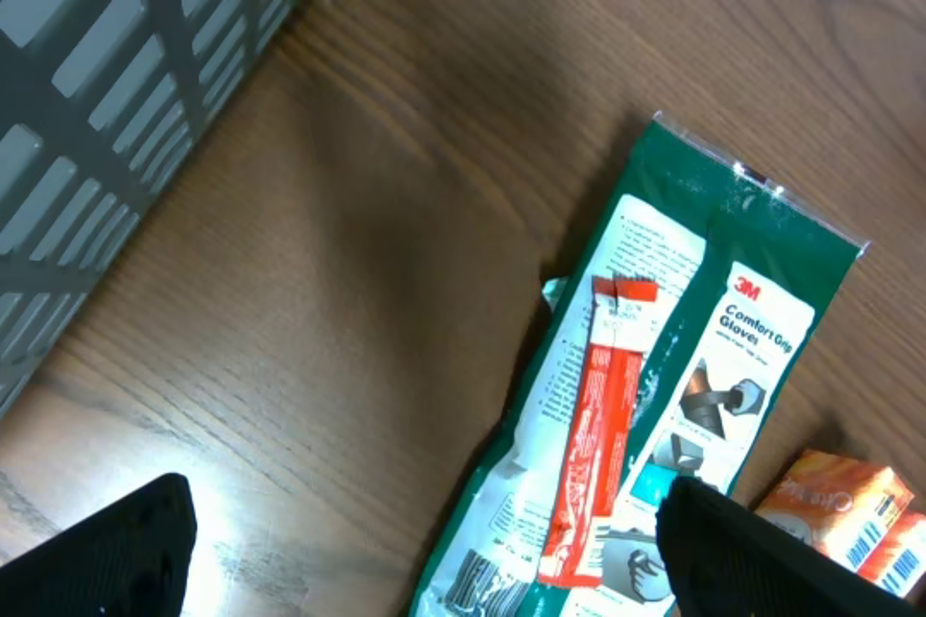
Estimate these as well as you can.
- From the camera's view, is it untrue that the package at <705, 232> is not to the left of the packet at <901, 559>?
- Yes.
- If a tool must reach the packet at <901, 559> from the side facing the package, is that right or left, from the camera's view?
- Left.
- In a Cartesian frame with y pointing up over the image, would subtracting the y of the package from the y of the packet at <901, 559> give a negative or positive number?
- Negative.
